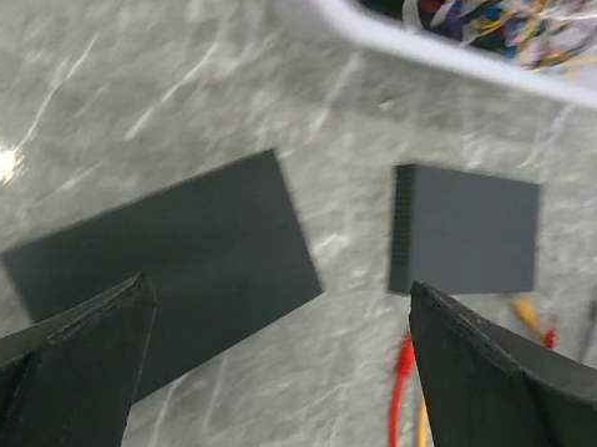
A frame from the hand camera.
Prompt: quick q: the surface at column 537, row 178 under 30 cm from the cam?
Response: no

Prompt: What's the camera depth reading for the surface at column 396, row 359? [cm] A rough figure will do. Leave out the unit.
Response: 39

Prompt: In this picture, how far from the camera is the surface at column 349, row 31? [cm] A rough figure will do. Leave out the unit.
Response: 23

